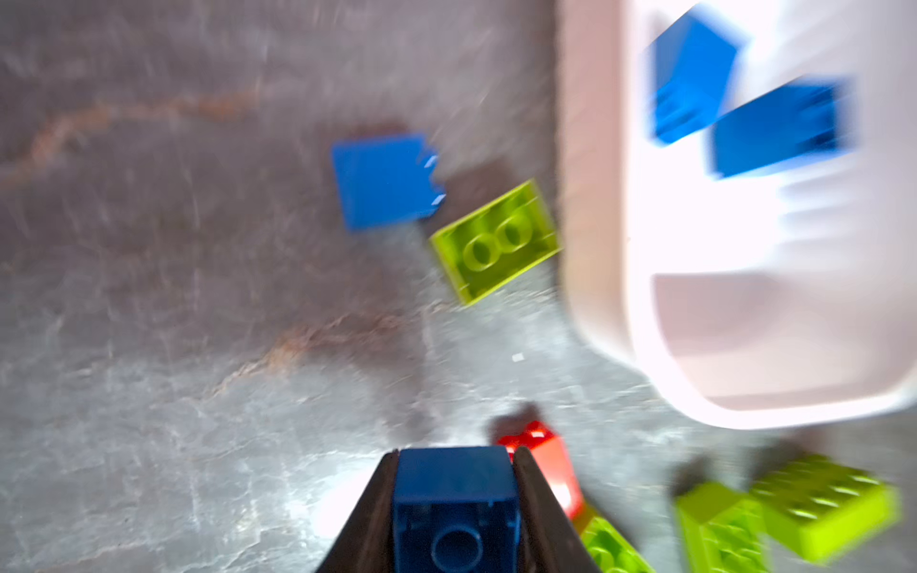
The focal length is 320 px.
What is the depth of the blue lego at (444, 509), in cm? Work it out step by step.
True size ≈ 2.8 cm
Edges: (392, 509), (518, 509)
Apparent size = 518 - 392 = 126 px
Distance = focal length · true size / apparent size = 320 · 2.8 / 126 = 7.1 cm
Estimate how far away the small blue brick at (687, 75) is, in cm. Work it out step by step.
True size ≈ 3.4 cm
Edges: (654, 76), (730, 74)
Apparent size = √((730 - 654)² + (76 - 74)²) = 76 px
Distance = focal length · true size / apparent size = 320 · 3.4 / 76 = 14.3 cm
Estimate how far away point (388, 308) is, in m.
0.15
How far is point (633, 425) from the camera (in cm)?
17.9
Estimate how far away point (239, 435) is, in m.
0.14
